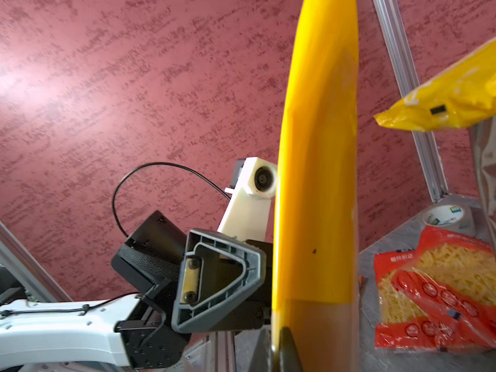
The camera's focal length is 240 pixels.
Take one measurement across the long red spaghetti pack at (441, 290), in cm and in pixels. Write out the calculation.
Physical size ≈ 19.4 cm
Edge pixels: (441, 229), (442, 350)
Apparent size = √((442 − 441)² + (350 − 229)²) = 121 px
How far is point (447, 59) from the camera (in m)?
0.532
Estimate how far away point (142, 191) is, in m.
0.572
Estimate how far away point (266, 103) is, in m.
0.588
